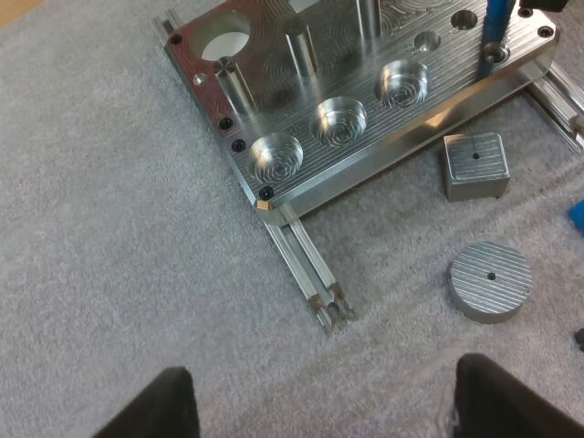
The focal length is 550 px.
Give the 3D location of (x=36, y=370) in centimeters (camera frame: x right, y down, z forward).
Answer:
(-20.4, 10.8, 42.9)

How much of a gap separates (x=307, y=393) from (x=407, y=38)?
0.264 meters

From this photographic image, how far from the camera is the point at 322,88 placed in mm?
406

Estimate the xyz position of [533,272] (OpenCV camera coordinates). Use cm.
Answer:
(15.8, 3.0, 38.5)

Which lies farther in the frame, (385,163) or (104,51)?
(104,51)

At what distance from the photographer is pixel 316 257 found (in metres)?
0.394

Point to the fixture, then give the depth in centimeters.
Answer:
[301, 119], 40.0 centimeters

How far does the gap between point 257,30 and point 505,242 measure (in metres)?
0.247

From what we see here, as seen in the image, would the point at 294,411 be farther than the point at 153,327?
No

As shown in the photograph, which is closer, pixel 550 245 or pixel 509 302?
pixel 509 302

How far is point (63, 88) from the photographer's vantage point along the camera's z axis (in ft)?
1.748

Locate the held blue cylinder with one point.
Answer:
(498,10)

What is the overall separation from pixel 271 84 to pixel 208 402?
0.775 ft

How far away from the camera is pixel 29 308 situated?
0.450 meters

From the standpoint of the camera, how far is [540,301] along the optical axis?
1.237 ft

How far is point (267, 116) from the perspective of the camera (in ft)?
1.333

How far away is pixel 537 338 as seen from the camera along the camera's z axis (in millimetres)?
368

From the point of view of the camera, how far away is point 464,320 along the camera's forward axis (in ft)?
1.251

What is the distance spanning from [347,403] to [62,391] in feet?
0.701
